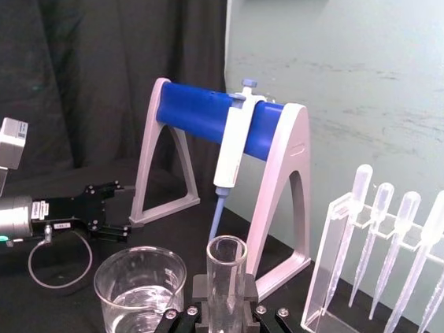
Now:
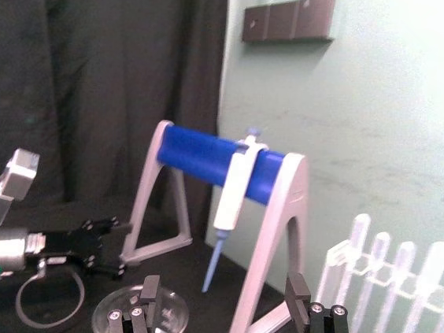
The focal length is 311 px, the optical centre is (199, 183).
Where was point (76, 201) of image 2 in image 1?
[86, 167]
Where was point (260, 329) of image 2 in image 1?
[266, 284]
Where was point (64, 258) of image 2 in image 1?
[68, 223]
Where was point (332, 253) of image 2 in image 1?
[334, 207]
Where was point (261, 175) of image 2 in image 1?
[260, 129]
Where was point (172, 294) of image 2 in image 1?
[170, 253]
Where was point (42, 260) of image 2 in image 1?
[48, 226]
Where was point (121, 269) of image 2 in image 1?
[125, 231]
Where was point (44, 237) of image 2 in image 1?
[47, 204]
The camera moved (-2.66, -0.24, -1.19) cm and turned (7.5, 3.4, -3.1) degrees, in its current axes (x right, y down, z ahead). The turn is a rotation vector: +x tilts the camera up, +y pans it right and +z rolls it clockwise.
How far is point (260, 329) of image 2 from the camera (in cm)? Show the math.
Same point in image 1: (266, 284)
Lens distortion: small
Corrected for the turn = (266, 284) rotated by (-7.5, -3.4, 3.1) degrees = (243, 333)
Shift in x = 243 − 260 = -17 px
Pixels from centre = 243 − 199 = 44 px
Depth = (focal length × move right − pixels from centre × move ahead) ÷ shift = (311 × (-2.66) − 44 × (-1.19)) ÷ (-17) = (-827.26 − (-52.36)) ÷ (-17) = -774.9 ÷ (-17) = 45.6 cm
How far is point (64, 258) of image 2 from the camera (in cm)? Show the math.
Same point in image 1: (68, 223)
Lens distortion: small
Corrected for the turn = (68, 223) rotated by (-7.5, -3.4, 3.1) degrees = (39, 259)
Shift in x = 39 − 64 = -25 px
Pixels from centre = 39 − 199 = -160 px
Depth = (focal length × move right − pixels from centre × move ahead) ÷ shift = (311 × (-2.66) − (-160) × (-1.19)) ÷ (-25) = (-827.26 − 190.4) ÷ (-25) = -1017.66 ÷ (-25) = 40.7 cm
